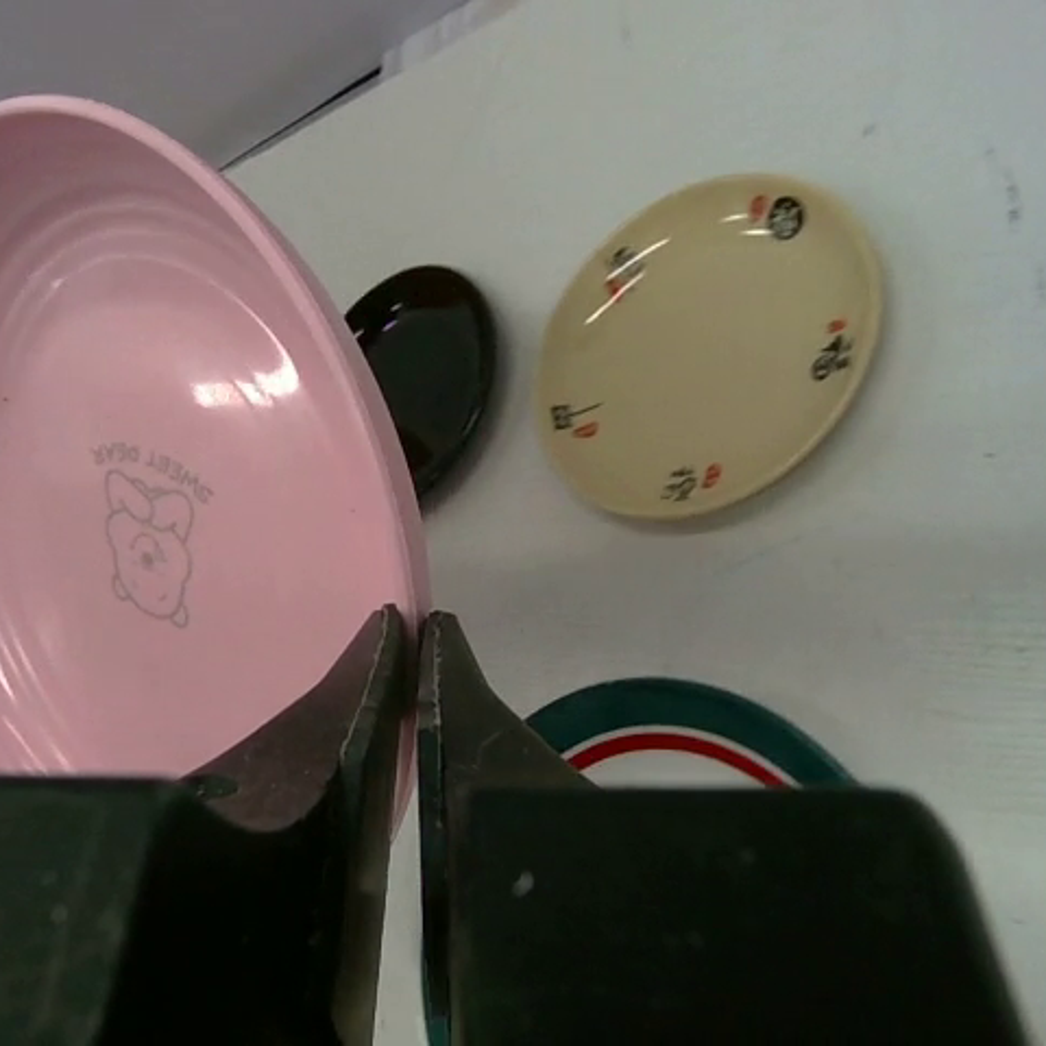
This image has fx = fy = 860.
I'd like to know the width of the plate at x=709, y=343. Approx. 149 mm.
